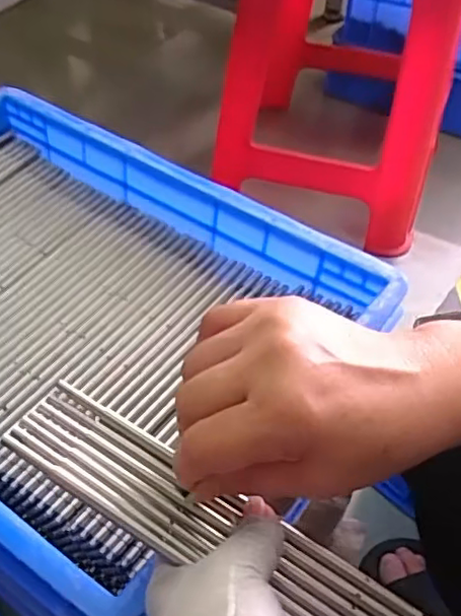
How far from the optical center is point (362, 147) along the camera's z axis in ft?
4.379

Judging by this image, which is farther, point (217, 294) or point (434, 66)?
point (434, 66)

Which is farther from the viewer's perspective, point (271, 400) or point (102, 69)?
point (102, 69)

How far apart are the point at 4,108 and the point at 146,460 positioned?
408 mm

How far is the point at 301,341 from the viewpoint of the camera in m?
0.259

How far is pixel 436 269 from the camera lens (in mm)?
1061

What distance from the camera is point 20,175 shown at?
569 mm

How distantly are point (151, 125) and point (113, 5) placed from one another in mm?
348

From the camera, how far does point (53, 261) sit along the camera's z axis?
0.501m

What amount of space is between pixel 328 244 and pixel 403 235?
2.134 ft

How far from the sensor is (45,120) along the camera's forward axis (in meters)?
0.567

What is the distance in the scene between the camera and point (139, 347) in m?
0.450

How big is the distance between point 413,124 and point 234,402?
84.5 cm

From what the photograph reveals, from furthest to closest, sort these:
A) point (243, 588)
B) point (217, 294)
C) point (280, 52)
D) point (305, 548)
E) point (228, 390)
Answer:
1. point (280, 52)
2. point (217, 294)
3. point (305, 548)
4. point (228, 390)
5. point (243, 588)

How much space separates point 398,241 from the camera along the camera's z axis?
1.082 metres

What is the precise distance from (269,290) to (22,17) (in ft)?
3.853

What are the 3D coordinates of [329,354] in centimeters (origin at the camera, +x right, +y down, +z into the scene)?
(4.0, 2.1, 25.9)

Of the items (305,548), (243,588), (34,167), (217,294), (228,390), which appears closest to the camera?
(243,588)

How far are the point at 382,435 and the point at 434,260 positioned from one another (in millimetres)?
868

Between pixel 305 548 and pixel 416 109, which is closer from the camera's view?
pixel 305 548

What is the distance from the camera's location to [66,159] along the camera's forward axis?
57.5cm

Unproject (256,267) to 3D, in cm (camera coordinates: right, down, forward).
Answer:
(1.9, -2.8, 50.5)

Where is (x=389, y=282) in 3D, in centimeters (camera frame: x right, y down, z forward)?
(10.6, -1.3, 44.4)
